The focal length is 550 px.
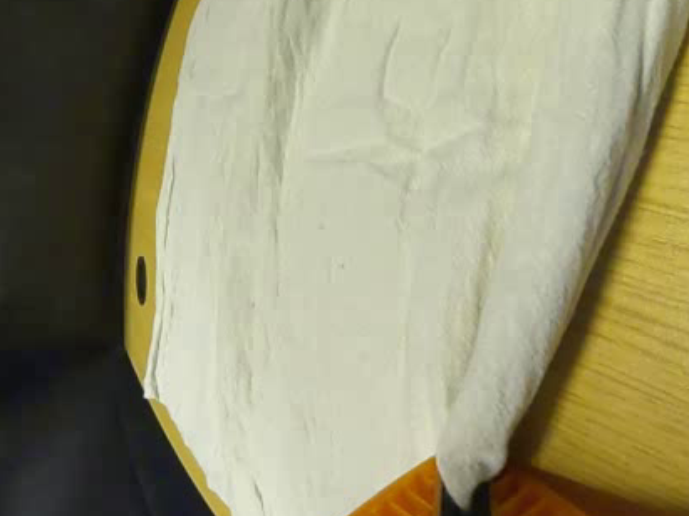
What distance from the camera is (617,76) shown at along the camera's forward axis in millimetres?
92

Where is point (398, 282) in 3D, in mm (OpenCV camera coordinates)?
(16, 8, 162)

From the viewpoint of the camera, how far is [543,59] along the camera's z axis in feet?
0.375

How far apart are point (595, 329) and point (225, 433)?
0.246 metres

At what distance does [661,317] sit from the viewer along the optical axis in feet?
0.309

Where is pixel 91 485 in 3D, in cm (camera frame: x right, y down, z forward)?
(-31.1, 29.1, 52.5)

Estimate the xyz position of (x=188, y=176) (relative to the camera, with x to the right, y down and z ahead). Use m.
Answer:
(-0.110, -0.061, 0.358)

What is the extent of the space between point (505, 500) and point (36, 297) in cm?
57.0

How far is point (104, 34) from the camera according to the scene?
0.510 meters

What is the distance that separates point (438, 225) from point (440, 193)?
1.0 centimetres

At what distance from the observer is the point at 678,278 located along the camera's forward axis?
0.091m

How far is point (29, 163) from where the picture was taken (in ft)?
1.620

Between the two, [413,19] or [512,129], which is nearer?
[512,129]

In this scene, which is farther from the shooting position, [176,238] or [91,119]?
[91,119]

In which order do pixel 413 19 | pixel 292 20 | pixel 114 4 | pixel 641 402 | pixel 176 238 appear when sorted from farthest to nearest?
pixel 114 4 > pixel 176 238 > pixel 292 20 > pixel 413 19 > pixel 641 402

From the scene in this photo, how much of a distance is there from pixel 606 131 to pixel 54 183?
1.863ft

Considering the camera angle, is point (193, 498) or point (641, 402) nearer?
point (641, 402)

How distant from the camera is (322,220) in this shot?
20.0cm

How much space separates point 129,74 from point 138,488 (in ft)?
1.744

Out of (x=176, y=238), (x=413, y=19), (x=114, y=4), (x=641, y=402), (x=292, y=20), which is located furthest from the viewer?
(x=114, y=4)

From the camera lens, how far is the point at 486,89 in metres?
0.131

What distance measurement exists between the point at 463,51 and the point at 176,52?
0.431 metres

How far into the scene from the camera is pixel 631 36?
0.088 metres
